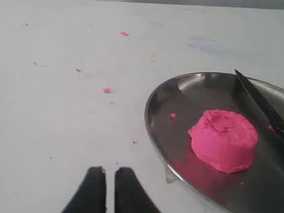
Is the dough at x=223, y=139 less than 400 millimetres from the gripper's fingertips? Yep.
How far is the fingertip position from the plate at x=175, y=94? 0.342 metres.
